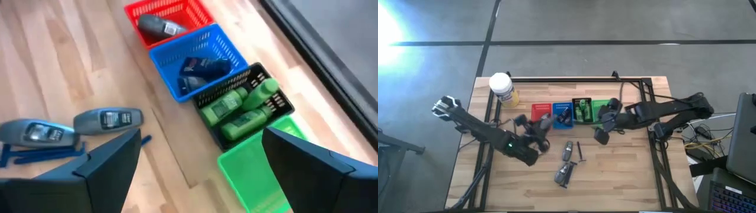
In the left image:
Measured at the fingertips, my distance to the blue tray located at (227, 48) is 31 centimeters.
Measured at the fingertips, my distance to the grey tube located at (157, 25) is 34 centimeters.
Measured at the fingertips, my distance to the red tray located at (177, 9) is 42 centimeters.
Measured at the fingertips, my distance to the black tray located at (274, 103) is 30 centimeters.
